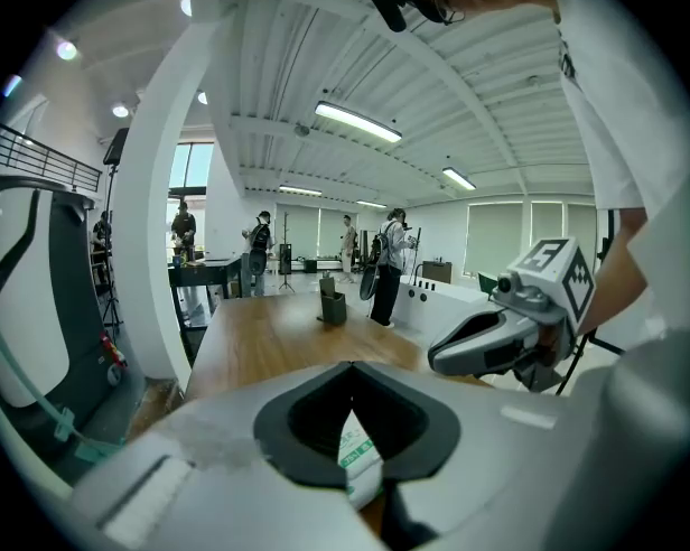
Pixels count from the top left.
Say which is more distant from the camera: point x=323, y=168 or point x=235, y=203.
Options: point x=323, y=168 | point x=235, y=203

point x=235, y=203

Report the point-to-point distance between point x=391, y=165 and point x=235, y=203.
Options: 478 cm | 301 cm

478 cm

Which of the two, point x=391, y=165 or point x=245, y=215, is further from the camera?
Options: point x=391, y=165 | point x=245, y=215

point x=245, y=215

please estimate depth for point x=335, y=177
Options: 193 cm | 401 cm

401 cm

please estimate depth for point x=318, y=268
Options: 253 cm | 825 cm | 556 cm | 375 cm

556 cm

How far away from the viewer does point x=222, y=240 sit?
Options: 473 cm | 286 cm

473 cm

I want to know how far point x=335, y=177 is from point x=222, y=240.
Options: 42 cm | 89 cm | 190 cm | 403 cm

403 cm

